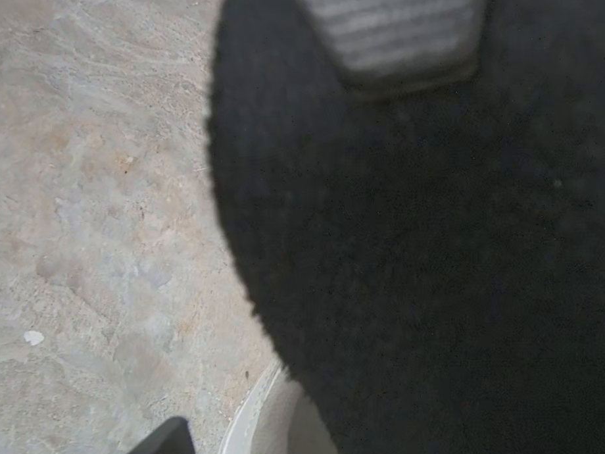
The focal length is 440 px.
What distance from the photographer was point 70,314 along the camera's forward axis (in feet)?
0.983

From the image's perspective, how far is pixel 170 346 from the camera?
298 millimetres

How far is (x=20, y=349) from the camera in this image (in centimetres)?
28.9

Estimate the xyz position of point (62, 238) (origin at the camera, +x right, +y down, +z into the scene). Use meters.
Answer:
(-0.141, 0.004, 0.317)

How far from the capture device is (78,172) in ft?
1.109

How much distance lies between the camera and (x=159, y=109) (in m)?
0.369

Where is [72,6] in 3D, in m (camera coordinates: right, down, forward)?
(-0.179, -0.168, 0.398)

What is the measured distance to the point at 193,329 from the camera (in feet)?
0.997

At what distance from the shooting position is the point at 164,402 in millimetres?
285

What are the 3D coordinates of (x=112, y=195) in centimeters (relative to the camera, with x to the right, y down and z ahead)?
(-12.1, -2.2, 33.4)

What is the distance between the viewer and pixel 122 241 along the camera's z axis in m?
0.322

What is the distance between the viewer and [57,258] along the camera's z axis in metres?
0.312
